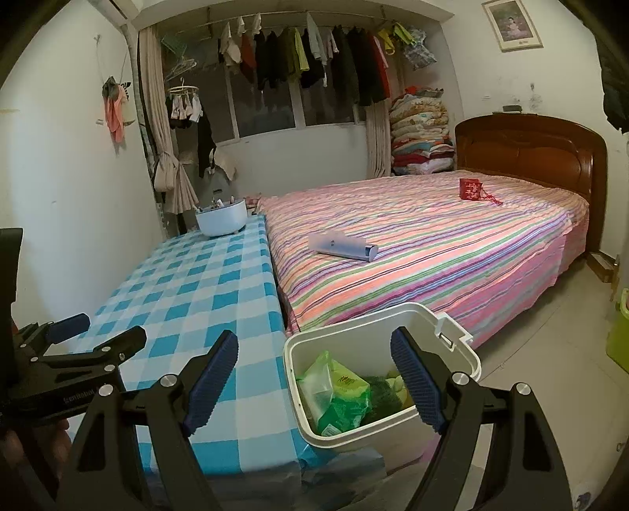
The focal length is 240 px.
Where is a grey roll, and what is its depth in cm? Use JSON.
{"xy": [342, 246], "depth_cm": 51.4}
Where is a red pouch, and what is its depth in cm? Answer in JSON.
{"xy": [472, 190], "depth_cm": 87.9}
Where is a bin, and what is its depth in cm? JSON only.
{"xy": [366, 326], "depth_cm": 34.9}
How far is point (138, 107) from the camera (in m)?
1.129
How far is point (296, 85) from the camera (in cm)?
234.4
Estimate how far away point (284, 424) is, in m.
0.207
